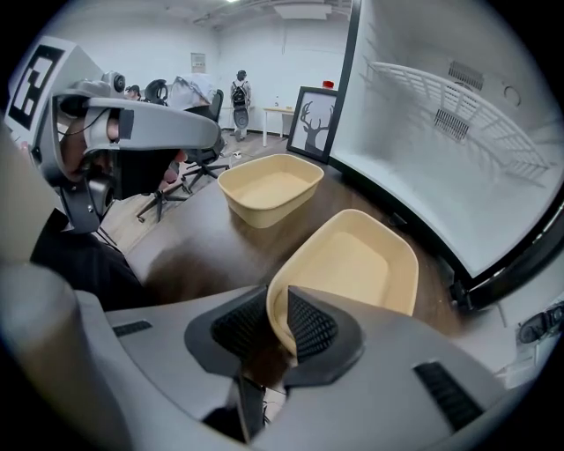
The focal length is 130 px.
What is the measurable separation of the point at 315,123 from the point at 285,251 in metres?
0.372

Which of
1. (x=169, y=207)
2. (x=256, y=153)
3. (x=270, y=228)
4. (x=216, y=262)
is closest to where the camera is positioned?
(x=216, y=262)

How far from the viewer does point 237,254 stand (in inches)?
6.11

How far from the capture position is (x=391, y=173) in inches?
9.50

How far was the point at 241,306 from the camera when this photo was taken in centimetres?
7.3

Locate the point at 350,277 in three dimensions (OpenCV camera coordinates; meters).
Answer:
(0.085, 0.067, 0.144)

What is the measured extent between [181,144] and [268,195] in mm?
164

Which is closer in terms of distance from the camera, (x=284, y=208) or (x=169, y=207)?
(x=284, y=208)

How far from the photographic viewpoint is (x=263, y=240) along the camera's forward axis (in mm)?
172

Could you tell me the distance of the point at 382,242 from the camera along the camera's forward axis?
0.150 meters

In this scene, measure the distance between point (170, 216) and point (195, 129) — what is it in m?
0.171

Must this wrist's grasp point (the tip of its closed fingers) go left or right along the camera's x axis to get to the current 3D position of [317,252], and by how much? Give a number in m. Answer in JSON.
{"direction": "right", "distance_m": 0.053}

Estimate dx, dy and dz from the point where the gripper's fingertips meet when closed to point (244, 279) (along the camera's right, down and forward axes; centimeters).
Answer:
(-3.1, 0.9, 2.8)

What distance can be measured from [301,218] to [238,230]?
9.7 centimetres

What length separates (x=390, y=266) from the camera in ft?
0.476

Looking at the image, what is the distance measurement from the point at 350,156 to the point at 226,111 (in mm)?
3962

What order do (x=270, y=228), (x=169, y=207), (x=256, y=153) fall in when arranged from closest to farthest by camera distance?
(x=270, y=228)
(x=169, y=207)
(x=256, y=153)

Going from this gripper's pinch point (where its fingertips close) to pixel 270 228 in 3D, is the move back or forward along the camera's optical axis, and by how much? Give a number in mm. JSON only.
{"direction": "forward", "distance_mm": 79}

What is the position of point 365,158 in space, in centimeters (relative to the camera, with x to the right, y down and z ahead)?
(20.8, -15.4, 27.4)

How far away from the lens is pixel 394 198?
194 millimetres

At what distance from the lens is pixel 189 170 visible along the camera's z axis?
157.9 centimetres

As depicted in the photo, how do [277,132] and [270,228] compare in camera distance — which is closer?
[270,228]

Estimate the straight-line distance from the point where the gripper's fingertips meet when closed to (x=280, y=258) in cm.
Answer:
5.1

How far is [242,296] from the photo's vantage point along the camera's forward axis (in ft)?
0.280

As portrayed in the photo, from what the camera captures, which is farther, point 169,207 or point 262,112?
point 262,112

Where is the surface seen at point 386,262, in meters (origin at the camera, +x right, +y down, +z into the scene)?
(0.145, 0.056, 0.149)

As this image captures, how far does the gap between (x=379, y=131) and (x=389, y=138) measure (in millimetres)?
41
